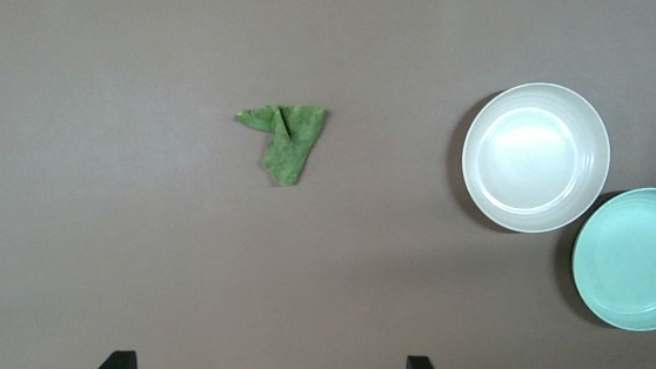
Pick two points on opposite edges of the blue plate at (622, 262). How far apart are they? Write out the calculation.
True size ≈ 18.6 cm
Edge pixels: (623, 194), (623, 328)
Apparent size = 328 − 194 = 134 px
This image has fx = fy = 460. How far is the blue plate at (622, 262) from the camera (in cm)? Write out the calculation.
Distance = focal length × true size ÷ apparent size = 460 × 18.6 ÷ 134 = 63.9 cm
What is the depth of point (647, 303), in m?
0.635
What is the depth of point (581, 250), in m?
0.623
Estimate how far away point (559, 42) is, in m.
0.610
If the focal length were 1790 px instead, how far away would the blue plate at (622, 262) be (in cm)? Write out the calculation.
Distance = focal length × true size ÷ apparent size = 1790 × 18.6 ÷ 134 = 248.5 cm
